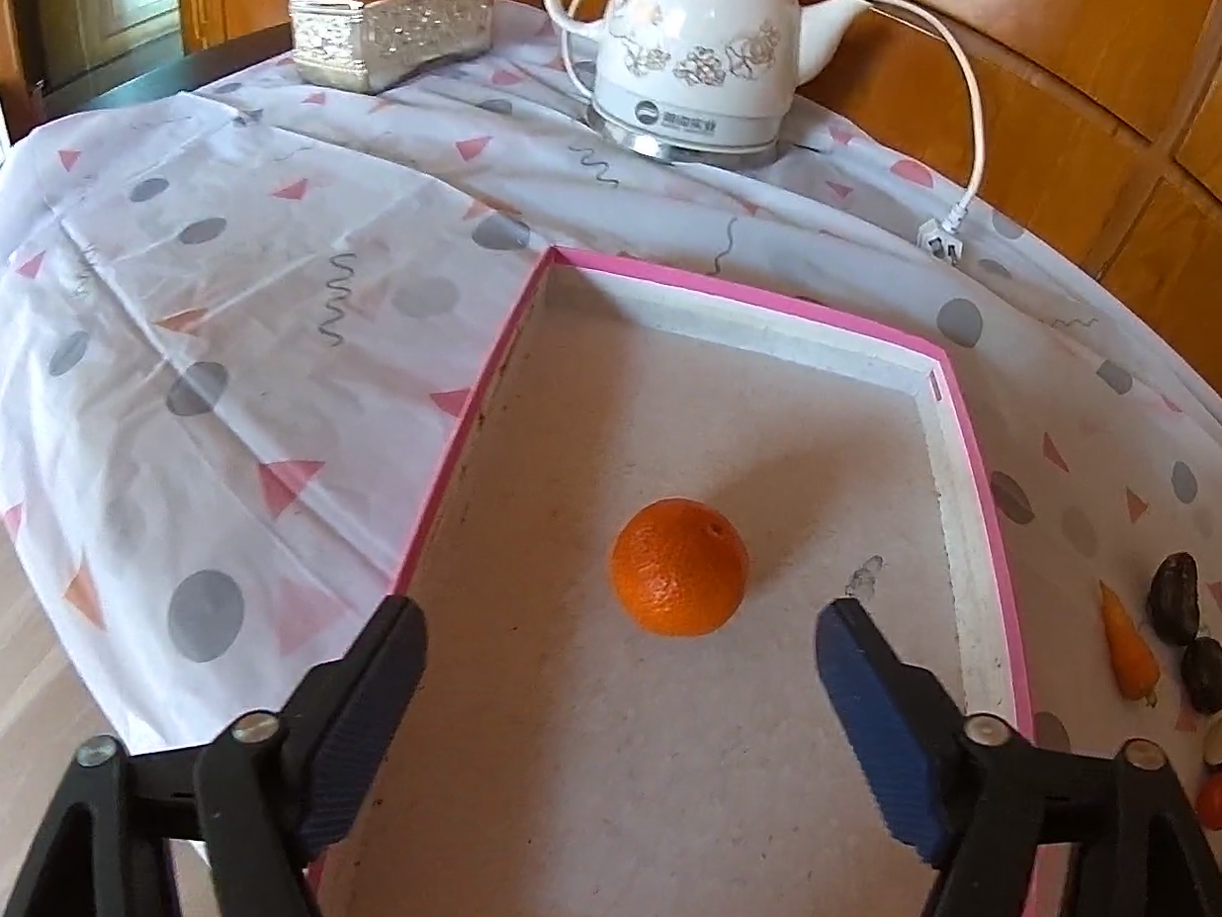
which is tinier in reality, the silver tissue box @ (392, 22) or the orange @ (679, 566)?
the orange
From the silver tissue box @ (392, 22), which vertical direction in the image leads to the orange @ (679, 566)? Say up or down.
down
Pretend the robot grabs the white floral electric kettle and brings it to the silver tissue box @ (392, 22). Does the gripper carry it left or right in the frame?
left
